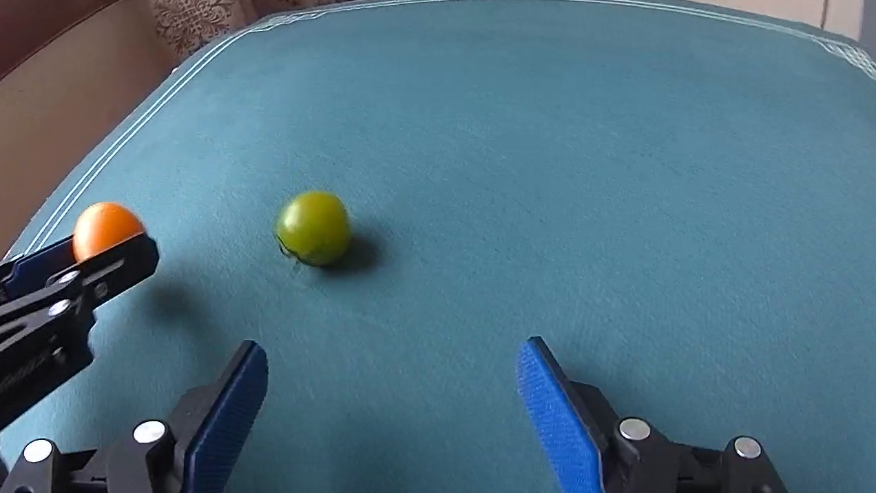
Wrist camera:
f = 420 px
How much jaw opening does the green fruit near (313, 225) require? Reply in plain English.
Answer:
Close to 3.0 centimetres.
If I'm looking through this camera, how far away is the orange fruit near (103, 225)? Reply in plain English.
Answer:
The orange fruit near (103, 225) sits about 14.9 centimetres away.
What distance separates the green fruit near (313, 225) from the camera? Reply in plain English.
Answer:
Its depth is about 15.9 centimetres.
